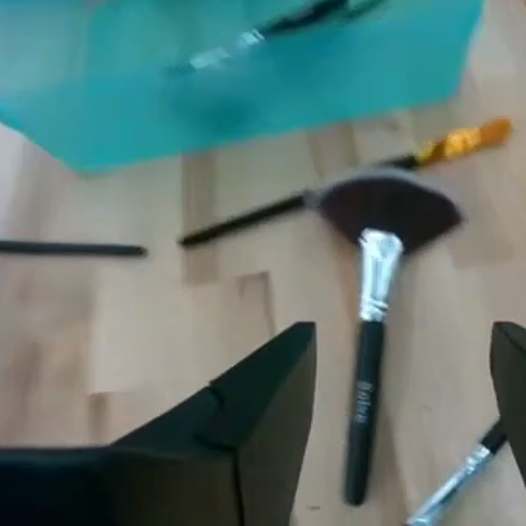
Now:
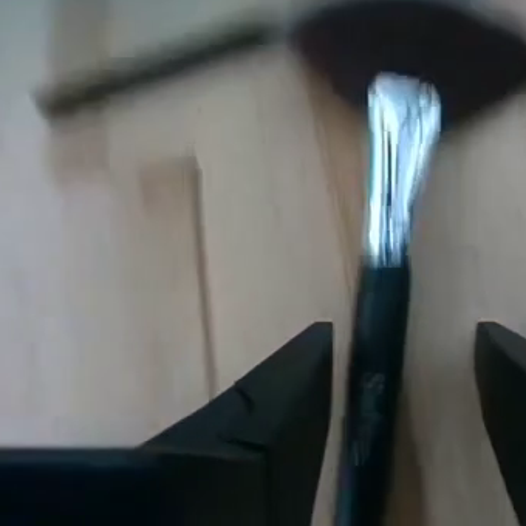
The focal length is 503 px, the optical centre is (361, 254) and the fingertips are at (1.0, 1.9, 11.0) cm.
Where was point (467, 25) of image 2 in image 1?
[417, 192]
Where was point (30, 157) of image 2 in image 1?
[174, 272]
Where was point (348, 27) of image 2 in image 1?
[350, 197]
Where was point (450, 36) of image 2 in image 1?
[408, 203]
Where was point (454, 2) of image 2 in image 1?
[410, 179]
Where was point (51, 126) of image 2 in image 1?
[185, 255]
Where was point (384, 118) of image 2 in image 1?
[370, 250]
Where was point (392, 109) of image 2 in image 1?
[374, 245]
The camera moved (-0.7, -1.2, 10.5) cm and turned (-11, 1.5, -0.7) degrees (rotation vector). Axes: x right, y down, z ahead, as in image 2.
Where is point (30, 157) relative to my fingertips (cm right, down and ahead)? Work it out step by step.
Match in image 1: (174, 272)
Lens distortion: small
Corrected for the turn = (174, 272) rotated by (11, -1.5, 0.7) degrees = (157, 172)
Disparity in x = 157 − 30 = 127 px
Pixels from centre = 157 − 361 = -204 px
Depth = (focal length × move right − pixels from centre × move ahead) ÷ disparity = (503 × (-0.7) − (-204) × 10.5) ÷ 127 = (-352.1 − (-2142)) ÷ 127 = 1789.9 ÷ 127 = 14.1 cm
Right of the camera = (x − centre x) × depth ÷ focal length = (30 − 361) × 14.1 ÷ 503 = -9.3 cm
Down from the camera = (y − centre y) × depth ÷ focal length = (157 − 254) × 14.1 ÷ 503 = -2.7 cm
Offset = (right, down, depth) − fingertips = (-9.3, -2.7, 14.1) − (1.0, 1.9, 11.0) = (-10.3, -4.6, 3.1) cm
Between the fingers? no
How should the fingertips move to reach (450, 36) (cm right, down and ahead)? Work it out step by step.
Match in image 1: (408, 203)
Lens distortion: small
Corrected for the turn = (408, 203) rotated by (11, -1.5, 0.7) degrees = (398, 103)
Disparity in y = 103 − 36 = 67 px
Pixels from centre = 103 − 254 = -151 px
Depth = (focal length × move down − pixels from centre × move ahead) ÷ disparity = (503 × (-1.2) − (-151) × 10.5) ÷ 67 = (-603.6 − (-1585.5)) ÷ 67 = 981.9 ÷ 67 = 14.7 cm
Right of the camera = (x − centre x) × depth ÷ focal length = (450 − 361) × 14.7 ÷ 503 = 2.6 cm
Down from the camera = (y − centre y) × depth ÷ focal length = (36 − 254) × 14.7 ÷ 503 = -6.4 cm
Offset = (right, down, depth) − fingertips = (2.6, -6.4, 14.7) − (1.0, 1.9, 11.0) = (1.6, -8.3, 3.7) cm
Between the fingers? no
